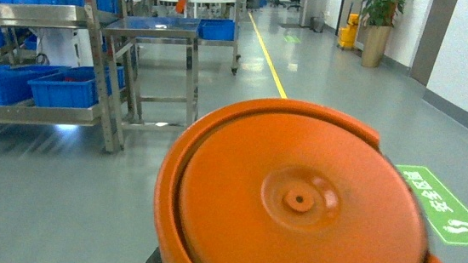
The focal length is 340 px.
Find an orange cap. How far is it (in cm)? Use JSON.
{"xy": [291, 230], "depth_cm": 6.3}
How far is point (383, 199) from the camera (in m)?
0.064
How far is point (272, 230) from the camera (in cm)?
6.3
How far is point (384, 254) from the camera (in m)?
0.063
